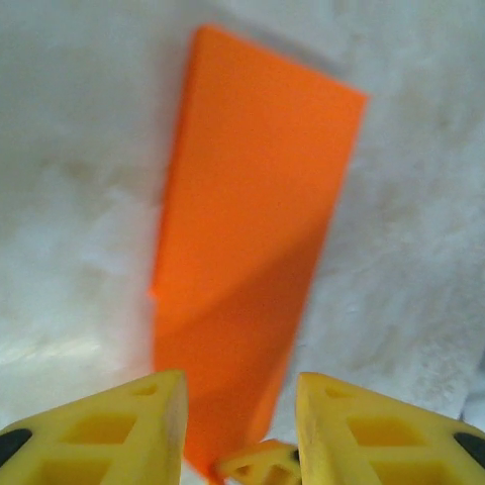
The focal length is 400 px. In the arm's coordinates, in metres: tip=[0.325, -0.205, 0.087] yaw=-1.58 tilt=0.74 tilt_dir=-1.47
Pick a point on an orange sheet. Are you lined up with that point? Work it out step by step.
Orange sheet: at (269, 126)
Where the gripper would land, going straight down: (102, 282)
Error right in the picture ≈ 0.078 m
Error up in the picture ≈ 0.052 m
Picture right, in the arm's axes = (cos(yaw), sin(yaw)) = (cos(-1.58), sin(-1.58)) = (-0.009, -1.000)
Picture up, in the arm's axes = (-sin(yaw), cos(yaw)) = (1.000, -0.009)
Move = error right · picture right + error up · picture up = 0.078 · (-0.009, -1.000) + 0.052 · (1.000, -0.009) = (0.051, -0.078) m
New position = tip + move = (0.325, -0.205) + (0.051, -0.078) = (0.376, -0.283) m
Distance to move = √(0.051² + (-0.078)²) = 0.093 m
Lined up (within 0.02 m)? 0.093 ≥ 0.02, so no
